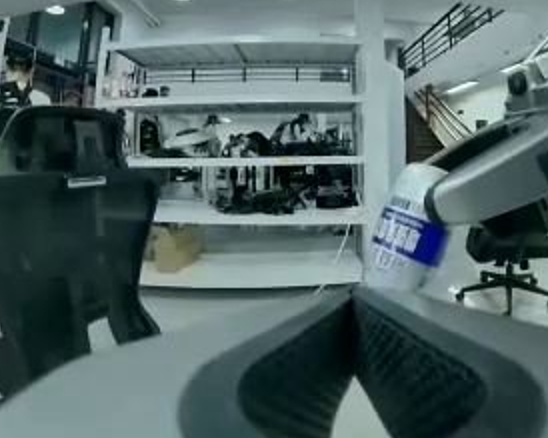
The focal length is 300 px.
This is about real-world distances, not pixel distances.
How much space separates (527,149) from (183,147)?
7.935 ft

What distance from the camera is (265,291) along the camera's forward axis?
246.0 centimetres

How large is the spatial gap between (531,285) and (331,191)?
168.7 centimetres

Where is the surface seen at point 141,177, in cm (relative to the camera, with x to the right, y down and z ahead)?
(-36.4, -10.2, 82.2)

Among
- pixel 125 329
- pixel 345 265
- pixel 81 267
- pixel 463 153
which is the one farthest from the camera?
pixel 345 265

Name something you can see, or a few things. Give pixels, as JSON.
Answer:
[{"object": "bottle", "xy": [407, 229]}]

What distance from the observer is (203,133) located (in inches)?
94.65

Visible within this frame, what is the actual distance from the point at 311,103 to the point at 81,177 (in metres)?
1.661

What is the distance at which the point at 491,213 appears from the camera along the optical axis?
0.131 m

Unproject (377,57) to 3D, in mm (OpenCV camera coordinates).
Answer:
(845, -1372, 2199)

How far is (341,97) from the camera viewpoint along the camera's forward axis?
1902 mm

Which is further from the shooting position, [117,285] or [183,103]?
[183,103]

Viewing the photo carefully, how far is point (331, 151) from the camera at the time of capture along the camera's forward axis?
217.0 centimetres

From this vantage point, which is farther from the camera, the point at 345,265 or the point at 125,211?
the point at 345,265

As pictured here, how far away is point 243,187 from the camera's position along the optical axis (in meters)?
2.437

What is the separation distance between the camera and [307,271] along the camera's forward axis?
7.811 feet

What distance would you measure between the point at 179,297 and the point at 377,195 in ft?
5.672

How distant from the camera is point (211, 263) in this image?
8.644ft
